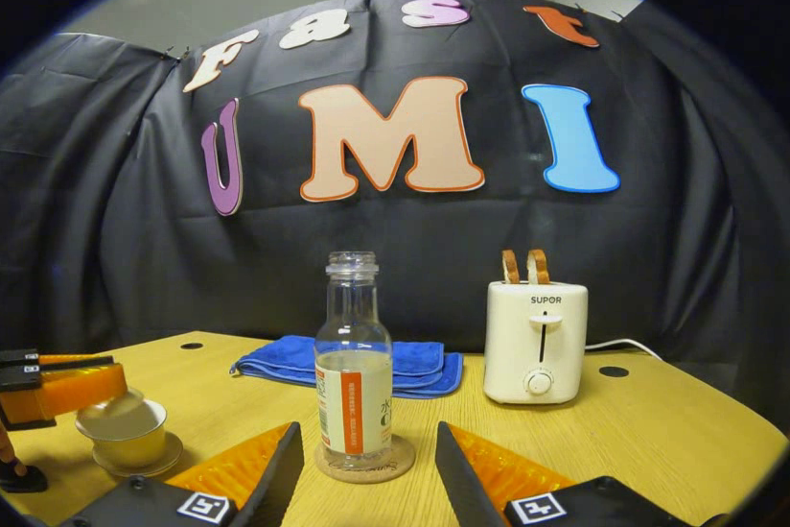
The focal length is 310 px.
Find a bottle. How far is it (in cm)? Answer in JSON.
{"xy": [352, 349], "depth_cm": 19.6}
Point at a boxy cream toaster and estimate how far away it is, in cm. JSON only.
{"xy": [540, 306], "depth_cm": 29.1}
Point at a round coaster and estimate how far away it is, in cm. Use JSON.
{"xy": [395, 467], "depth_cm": 21.3}
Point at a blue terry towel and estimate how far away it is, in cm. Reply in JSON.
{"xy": [280, 362], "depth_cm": 46.2}
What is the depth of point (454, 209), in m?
0.50
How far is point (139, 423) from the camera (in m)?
0.16
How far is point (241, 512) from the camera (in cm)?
6.4
